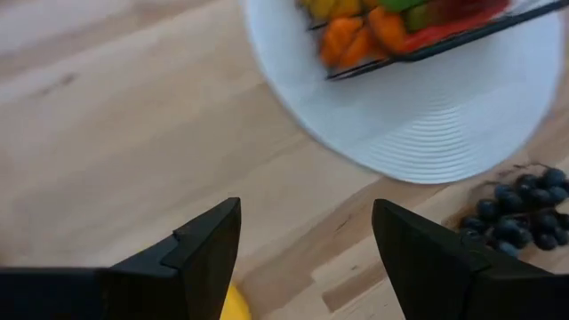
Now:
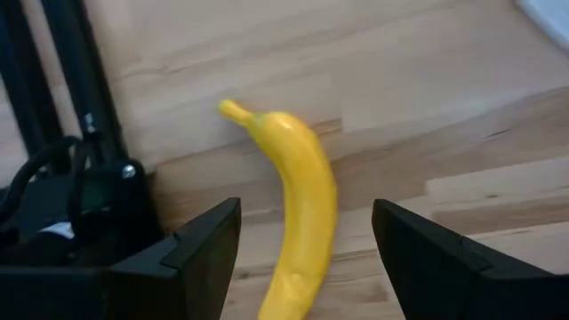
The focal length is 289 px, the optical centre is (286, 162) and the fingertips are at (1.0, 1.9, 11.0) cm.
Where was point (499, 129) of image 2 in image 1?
[341, 222]
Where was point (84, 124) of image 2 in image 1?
out of view
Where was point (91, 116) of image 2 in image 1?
out of view
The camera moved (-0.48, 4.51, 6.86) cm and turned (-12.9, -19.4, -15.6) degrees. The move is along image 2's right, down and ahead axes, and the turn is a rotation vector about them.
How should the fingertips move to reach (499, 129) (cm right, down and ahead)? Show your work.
Same point in image 1: (341, 222)
Lens distortion: small
Corrected for the turn = (341, 222) rotated by (12.9, 19.4, 15.6) degrees = (438, 187)
Shift in x = 438 - 499 = -61 px
Pixels from centre = 438 - 286 = 152 px
Depth = (focal length * move right - pixels from centre * move ahead) / shift = (289 * (-0.48) - 152 * 6.86) / (-61) = (-138.72 - 1042.72) / (-61) = -1181.44 / (-61) = 19.4 cm
Right of the camera ~ 14.5 cm
Down from the camera ~ -2.2 cm
Offset = (right, down, depth) - fingertips = (14.5, -2.2, 19.4) - (1.0, 1.9, 11.0) = (13.5, -4.1, 8.4) cm
Between the fingers? no
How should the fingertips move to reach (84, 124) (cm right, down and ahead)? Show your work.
Same point in image 1: out of view, so can't triangulate
Depth by eye ~ 21.2 cm
Right of the camera ~ -15.0 cm
Down from the camera ~ -2.8 cm
Offset = (right, down, depth) - fingertips = (-15.0, -2.8, 21.2) - (1.0, 1.9, 11.0) = (-16.0, -4.7, 10.2) cm
Between the fingers? no
